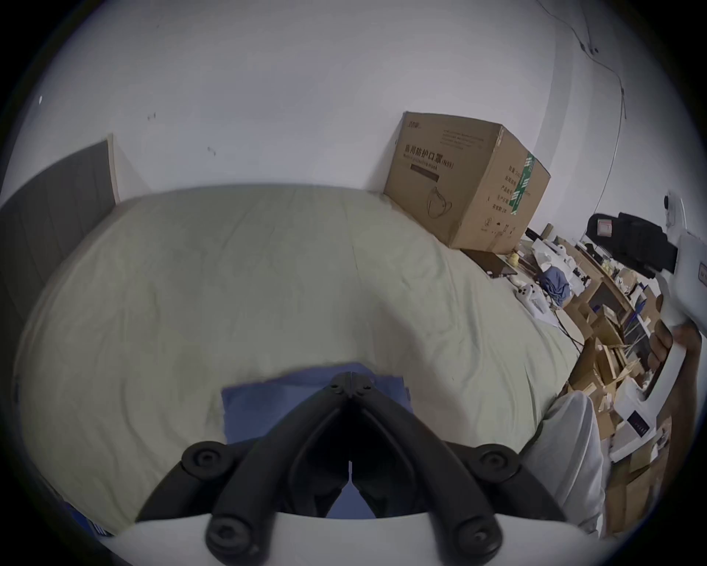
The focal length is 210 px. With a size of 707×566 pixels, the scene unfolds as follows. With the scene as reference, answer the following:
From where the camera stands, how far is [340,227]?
0.625 m

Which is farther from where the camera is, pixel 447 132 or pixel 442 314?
pixel 447 132

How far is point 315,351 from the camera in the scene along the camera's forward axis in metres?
0.294

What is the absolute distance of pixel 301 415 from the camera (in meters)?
0.068

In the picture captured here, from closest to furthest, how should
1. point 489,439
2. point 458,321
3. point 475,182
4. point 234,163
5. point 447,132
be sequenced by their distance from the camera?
point 489,439 → point 458,321 → point 475,182 → point 447,132 → point 234,163

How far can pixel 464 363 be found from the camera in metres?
0.329

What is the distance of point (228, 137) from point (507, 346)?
1.247m

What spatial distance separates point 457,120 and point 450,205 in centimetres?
35.5

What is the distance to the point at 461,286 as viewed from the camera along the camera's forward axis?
0.527 meters

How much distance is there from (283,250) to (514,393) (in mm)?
583

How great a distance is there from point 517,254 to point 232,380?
1.174 meters

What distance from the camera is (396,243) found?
0.628m

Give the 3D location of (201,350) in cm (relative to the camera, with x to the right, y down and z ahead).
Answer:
(-21.8, 9.6, 24.0)

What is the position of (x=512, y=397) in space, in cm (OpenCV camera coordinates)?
(29.9, 21.3, 28.2)

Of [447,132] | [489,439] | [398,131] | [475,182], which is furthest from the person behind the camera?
[398,131]

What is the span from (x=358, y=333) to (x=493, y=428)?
0.285 meters

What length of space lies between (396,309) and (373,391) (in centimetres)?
32.4

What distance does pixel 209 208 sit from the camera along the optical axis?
1.874 ft

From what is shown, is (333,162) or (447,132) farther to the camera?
(333,162)

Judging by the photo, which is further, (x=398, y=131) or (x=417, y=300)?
(x=398, y=131)

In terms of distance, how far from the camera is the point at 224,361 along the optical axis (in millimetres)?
241

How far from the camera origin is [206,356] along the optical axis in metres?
0.236

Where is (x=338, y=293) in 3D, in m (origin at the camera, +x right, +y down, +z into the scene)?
(-0.030, 0.018, 0.400)
